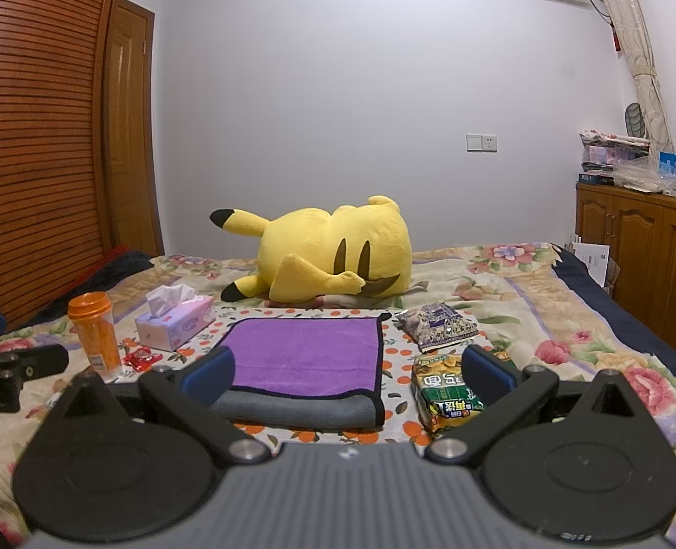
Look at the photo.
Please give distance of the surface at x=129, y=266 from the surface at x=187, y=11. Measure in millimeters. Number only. 1890
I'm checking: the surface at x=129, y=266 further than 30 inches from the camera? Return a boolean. true
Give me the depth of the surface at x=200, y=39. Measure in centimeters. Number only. 170.9
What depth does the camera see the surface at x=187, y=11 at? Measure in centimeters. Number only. 165.4
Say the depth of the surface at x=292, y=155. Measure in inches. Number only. 73.2
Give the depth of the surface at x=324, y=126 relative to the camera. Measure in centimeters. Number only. 178.6
